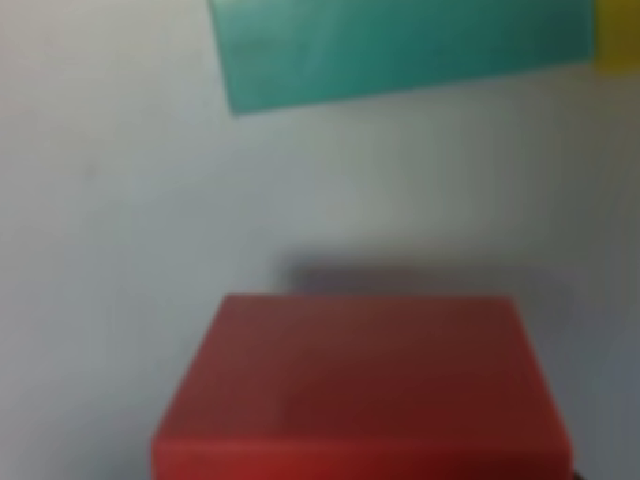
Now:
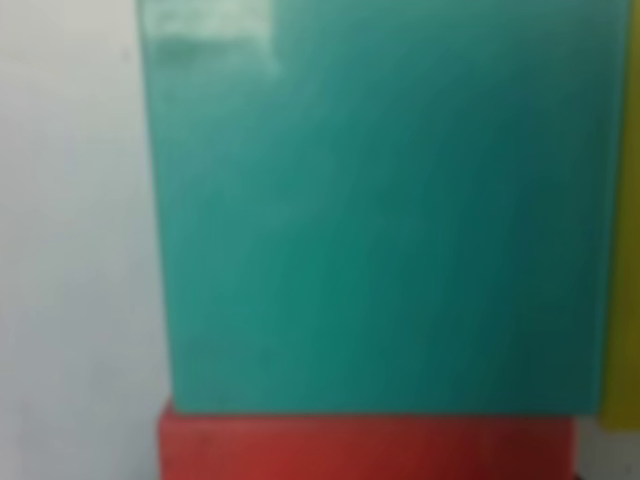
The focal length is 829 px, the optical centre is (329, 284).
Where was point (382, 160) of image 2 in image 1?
out of view
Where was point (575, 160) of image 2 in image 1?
out of view
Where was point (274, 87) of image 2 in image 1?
out of view
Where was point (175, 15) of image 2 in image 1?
out of view
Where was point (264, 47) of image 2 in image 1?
out of view
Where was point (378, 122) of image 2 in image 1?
out of view
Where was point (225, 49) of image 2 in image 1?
out of view
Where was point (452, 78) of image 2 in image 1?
out of view
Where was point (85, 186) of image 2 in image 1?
out of view
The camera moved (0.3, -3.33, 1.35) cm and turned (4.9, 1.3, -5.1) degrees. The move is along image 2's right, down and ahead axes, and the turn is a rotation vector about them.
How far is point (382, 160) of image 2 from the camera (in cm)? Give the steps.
Match in image 1: out of view, so can't triangulate
Depth ≈ 7.8 cm
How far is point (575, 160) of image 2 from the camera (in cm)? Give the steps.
Match in image 1: out of view, so can't triangulate
Depth ≈ 7.9 cm
